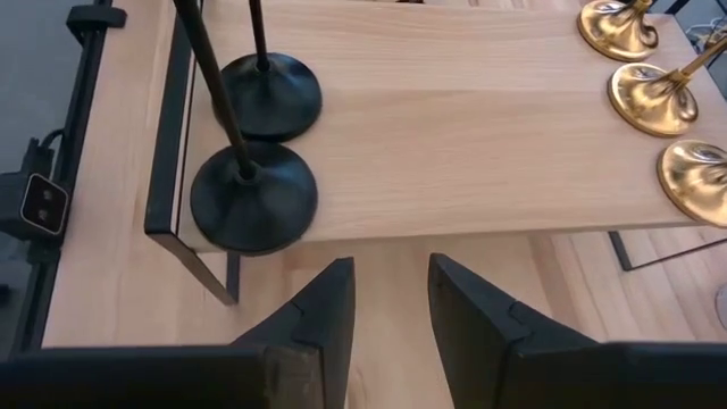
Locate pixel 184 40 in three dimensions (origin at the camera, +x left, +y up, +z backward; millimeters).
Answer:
(100, 94, -206)

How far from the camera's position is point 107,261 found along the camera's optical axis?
1.050 ft

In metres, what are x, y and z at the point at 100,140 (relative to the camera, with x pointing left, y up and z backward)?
(0.262, 0.066, -0.365)

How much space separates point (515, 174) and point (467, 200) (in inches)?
1.63

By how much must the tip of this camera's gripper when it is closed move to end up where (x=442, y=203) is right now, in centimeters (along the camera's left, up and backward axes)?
(-3.8, 2.0, -11.5)

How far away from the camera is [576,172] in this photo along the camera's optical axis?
247 mm

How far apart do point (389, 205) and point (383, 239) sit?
0.070 ft

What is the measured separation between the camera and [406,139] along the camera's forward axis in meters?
0.24

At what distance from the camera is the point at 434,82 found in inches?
10.43

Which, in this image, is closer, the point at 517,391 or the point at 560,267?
the point at 517,391

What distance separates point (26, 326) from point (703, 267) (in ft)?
2.13

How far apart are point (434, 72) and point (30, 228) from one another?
0.34 metres

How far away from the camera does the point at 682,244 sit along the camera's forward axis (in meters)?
0.41

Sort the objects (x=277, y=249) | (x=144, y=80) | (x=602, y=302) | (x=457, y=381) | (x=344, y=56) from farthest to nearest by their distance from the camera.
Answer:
(x=144, y=80), (x=602, y=302), (x=344, y=56), (x=277, y=249), (x=457, y=381)

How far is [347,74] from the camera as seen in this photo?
25.8 centimetres

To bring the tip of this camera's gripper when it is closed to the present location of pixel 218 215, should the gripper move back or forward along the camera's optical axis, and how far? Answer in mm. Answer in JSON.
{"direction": "forward", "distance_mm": 78}

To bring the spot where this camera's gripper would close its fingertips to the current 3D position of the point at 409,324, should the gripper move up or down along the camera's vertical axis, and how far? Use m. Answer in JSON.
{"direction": "down", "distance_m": 0.089}

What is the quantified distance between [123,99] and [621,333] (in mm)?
561

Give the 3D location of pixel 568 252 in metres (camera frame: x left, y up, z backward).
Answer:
(-0.217, -0.049, -0.384)

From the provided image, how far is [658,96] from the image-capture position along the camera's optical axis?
0.26 metres

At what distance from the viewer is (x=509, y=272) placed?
14.42 inches

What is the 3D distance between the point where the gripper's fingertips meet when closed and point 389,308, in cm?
24.0

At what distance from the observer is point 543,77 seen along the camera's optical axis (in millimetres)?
281

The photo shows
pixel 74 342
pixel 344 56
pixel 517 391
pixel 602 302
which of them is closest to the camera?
pixel 517 391

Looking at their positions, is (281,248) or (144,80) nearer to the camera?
(281,248)

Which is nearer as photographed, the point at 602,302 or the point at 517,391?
the point at 517,391

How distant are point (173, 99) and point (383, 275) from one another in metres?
0.23
